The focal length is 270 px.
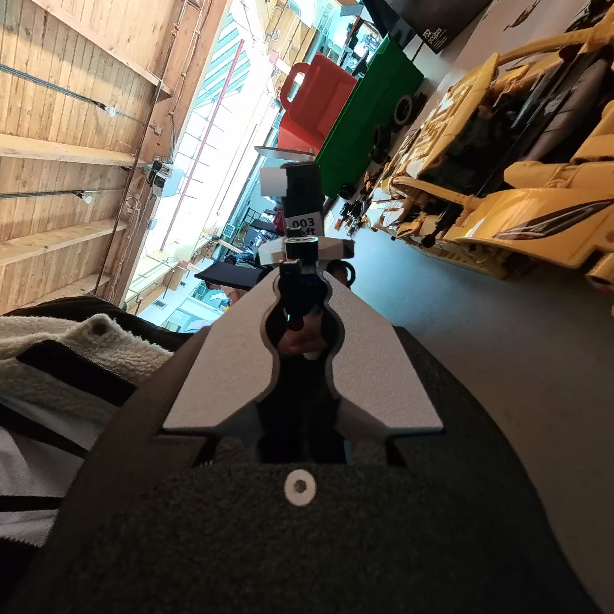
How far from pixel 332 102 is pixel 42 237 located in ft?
14.31

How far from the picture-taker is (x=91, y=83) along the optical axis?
3141mm

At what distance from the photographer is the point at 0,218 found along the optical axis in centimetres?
297.0

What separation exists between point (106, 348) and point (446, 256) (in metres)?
0.36

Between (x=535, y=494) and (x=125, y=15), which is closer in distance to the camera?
(x=535, y=494)

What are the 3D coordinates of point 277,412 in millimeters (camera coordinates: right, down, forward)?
(-34, 119, 310)

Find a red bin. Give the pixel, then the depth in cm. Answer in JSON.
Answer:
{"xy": [315, 100], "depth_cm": 100.4}

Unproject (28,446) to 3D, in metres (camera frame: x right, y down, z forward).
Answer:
(-0.241, 0.120, 0.237)

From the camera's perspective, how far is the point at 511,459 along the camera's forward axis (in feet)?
0.19

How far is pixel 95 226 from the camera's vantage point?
432.6 centimetres

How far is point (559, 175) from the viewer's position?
102 millimetres

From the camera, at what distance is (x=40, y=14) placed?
7.681 ft

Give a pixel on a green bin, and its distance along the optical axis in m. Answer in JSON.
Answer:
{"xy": [366, 111], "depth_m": 0.538}

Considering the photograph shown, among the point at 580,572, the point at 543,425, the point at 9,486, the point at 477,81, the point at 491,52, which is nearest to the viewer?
the point at 580,572

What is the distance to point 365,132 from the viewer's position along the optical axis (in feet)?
1.84

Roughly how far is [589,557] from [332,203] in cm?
78.7

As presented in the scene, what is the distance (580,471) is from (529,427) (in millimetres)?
20

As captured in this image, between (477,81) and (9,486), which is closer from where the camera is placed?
(477,81)

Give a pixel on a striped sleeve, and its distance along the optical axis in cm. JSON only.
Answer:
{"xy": [52, 380], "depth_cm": 26.5}

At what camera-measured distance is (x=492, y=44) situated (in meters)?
0.30

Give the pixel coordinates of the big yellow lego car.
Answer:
(507, 187)
